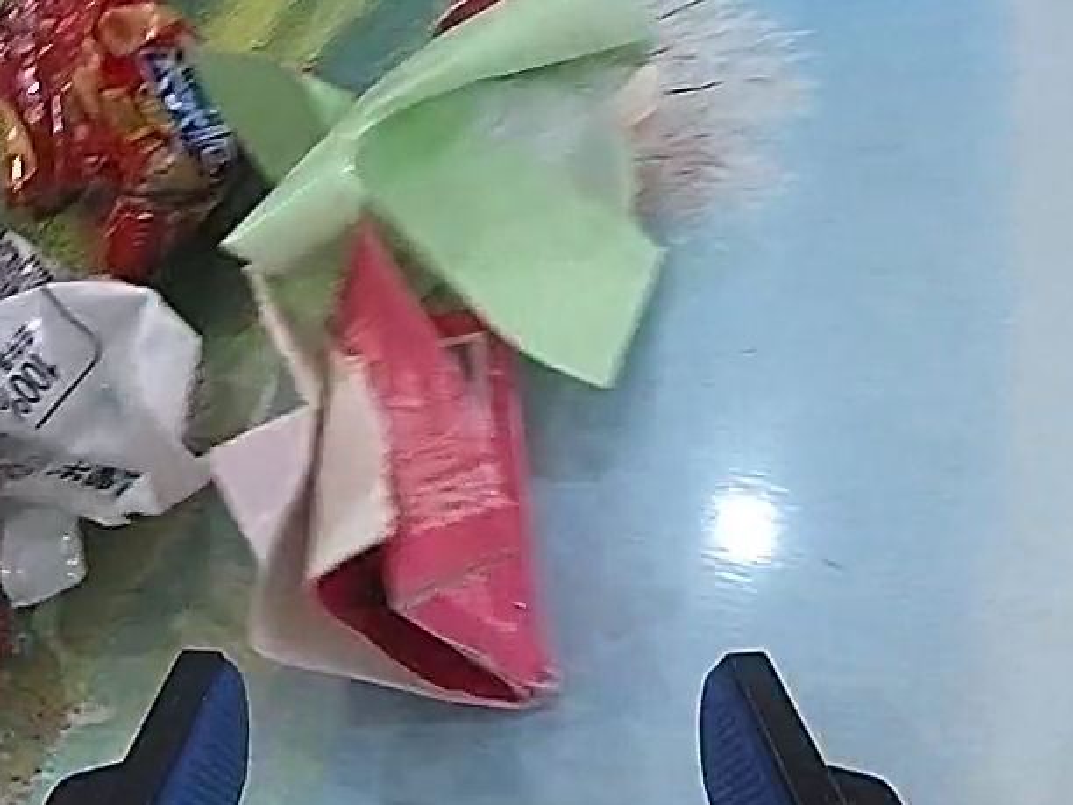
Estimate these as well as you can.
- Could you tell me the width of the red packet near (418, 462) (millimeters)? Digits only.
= 30
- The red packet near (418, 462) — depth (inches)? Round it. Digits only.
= 6
